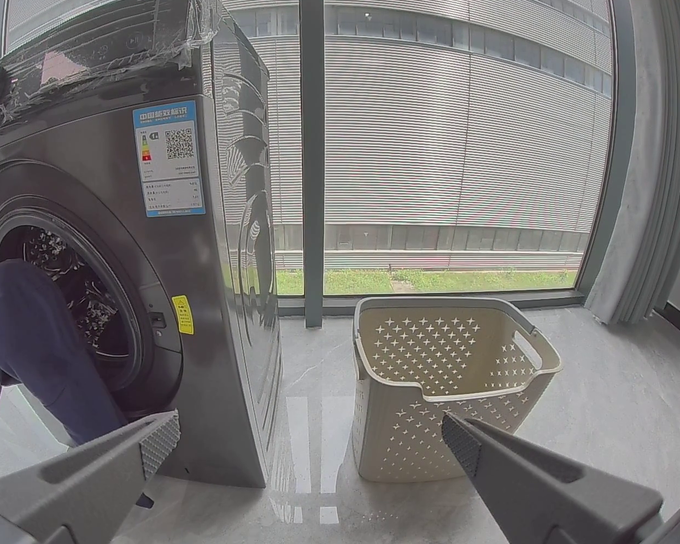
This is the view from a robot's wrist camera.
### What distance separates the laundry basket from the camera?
67.1 centimeters.

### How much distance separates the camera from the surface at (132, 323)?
31.4 centimeters.

